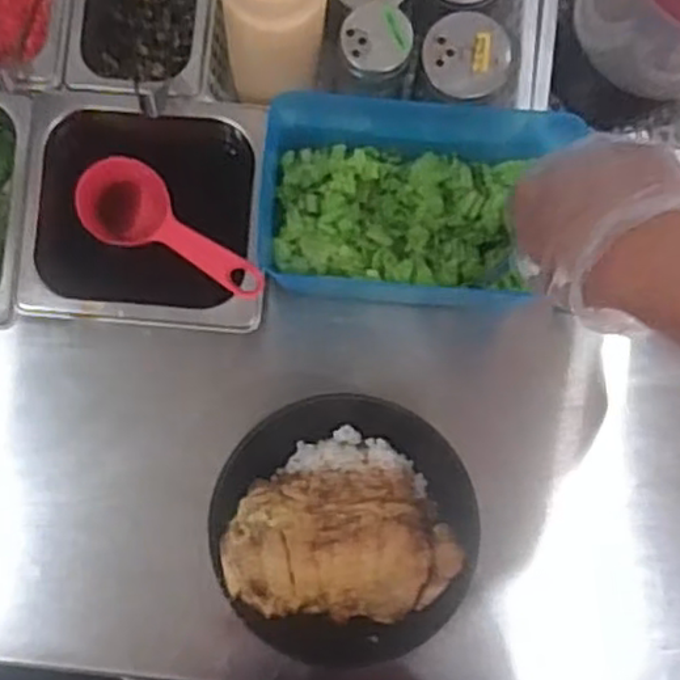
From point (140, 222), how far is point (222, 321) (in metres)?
0.11

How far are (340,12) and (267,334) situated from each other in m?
0.24

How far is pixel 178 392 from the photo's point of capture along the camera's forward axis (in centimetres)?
65.6

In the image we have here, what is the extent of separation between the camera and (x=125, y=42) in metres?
0.67

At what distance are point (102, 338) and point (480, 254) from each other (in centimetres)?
29.6

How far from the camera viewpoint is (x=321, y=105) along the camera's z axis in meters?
0.59

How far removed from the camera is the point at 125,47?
2.177 feet

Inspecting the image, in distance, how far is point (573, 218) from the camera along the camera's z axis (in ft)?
1.47

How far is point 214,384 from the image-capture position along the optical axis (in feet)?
2.17

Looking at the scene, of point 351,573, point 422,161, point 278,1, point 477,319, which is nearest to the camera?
point 278,1

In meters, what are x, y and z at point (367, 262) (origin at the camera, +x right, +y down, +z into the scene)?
(0.019, -0.055, 0.631)

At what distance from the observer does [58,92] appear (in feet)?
2.01

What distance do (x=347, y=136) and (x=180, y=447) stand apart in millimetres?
267

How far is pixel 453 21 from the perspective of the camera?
1.998ft

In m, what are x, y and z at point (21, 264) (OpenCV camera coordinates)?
(-0.228, -0.053, 0.592)

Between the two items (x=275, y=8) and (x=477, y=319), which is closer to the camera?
(x=275, y=8)

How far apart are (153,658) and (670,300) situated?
0.45 meters

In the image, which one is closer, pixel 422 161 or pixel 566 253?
pixel 566 253

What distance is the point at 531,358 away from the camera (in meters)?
0.94

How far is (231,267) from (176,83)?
0.14m

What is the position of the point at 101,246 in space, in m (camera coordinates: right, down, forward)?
(-0.181, -0.069, 0.631)

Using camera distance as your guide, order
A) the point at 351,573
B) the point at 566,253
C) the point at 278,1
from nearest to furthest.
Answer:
the point at 566,253
the point at 278,1
the point at 351,573
